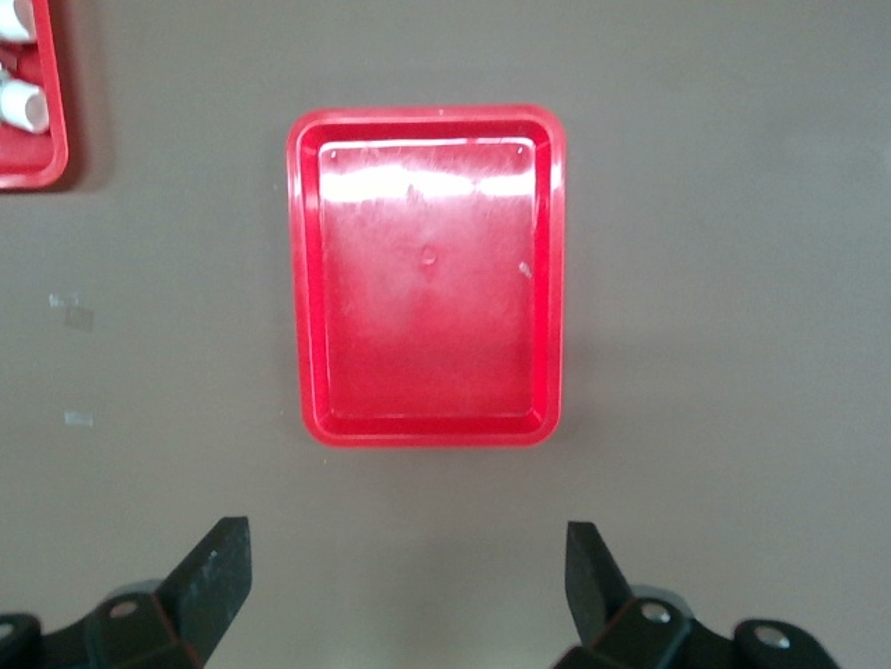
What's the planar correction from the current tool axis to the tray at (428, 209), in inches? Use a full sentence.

The in-plane displacement from the gripper axis to the tray at (428, 209) amounts to 0.3 in left and 5.6 in up.

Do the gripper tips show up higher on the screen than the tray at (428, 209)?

No.

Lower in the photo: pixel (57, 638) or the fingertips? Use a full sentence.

Pixel (57, 638) is lower in the photo.

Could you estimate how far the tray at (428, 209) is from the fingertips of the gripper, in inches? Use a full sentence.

The Euclidean distance from the gripper fingertips to the tray at (428, 209) is 16.7 in.

